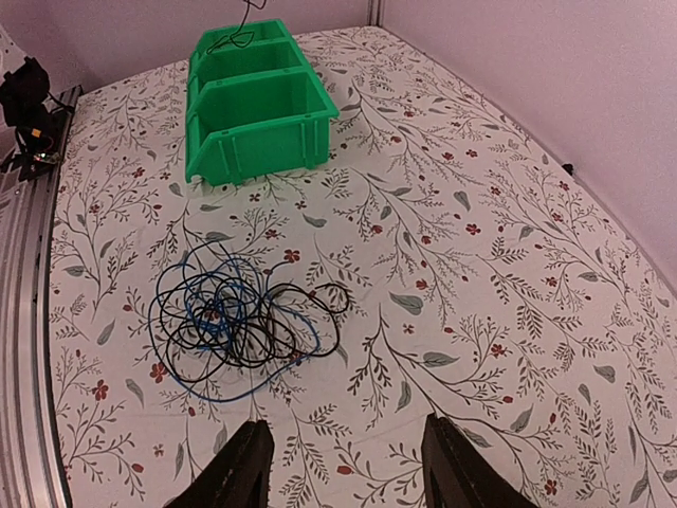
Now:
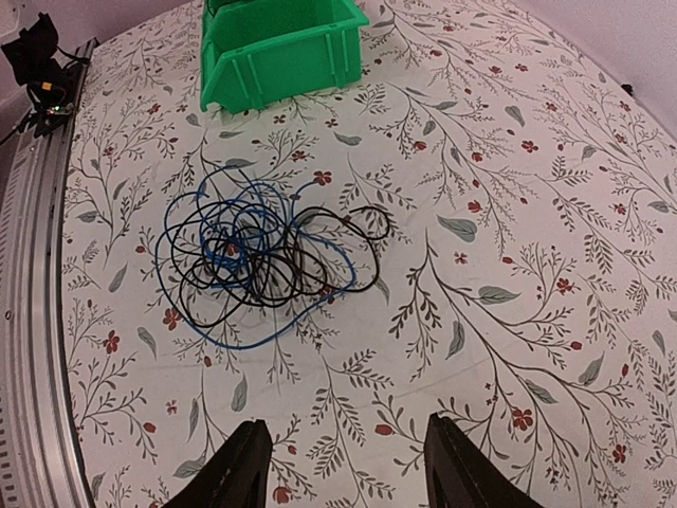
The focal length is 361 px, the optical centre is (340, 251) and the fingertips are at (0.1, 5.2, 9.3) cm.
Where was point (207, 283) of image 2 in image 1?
[192, 344]
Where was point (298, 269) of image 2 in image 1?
[271, 335]
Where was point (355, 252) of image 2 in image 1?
[319, 322]
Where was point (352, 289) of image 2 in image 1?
[317, 354]
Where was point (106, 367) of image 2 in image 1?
[95, 413]
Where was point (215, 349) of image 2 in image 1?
[198, 401]
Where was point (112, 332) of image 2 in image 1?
[101, 381]
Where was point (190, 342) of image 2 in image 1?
[176, 394]
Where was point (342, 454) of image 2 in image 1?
[309, 490]
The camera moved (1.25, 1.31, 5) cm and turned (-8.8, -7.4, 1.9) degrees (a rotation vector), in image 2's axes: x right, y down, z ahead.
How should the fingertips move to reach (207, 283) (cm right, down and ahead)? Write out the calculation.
In image 1: (192, 344)
Lens distortion: too large to triangulate
Depth by eye ≈ 24.7 cm
Right of the camera ≈ -9.5 cm
Down from the camera ≈ 2.3 cm
From the fingertips = (right, down, depth) - fingertips = (-9.5, 2.3, 24.7) - (0.1, 5.2, 9.3) = (-9.6, -2.9, 15.4) cm
Between the fingers? no
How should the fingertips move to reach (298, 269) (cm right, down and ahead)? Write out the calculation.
In image 1: (271, 335)
Lens distortion: too large to triangulate
Depth by eye ≈ 26.4 cm
Right of the camera = (x - centre x) * depth / focal length = (298 - 340) * 26.4 / 361 = -3.1 cm
Down from the camera = (y - centre y) * depth / focal length = (269 - 251) * 26.4 / 361 = 1.3 cm
From the fingertips = (right, down, depth) - fingertips = (-3.1, 1.3, 26.4) - (0.1, 5.2, 9.3) = (-3.2, -3.9, 17.1) cm
Between the fingers? no
